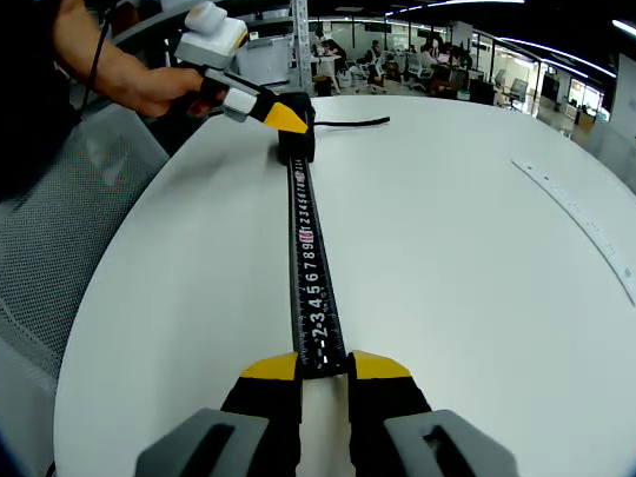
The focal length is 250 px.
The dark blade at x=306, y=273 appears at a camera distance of 16.0 cm.
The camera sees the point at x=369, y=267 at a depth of 17.5 cm.
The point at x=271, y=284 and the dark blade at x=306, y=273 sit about 2.9 cm from each other.
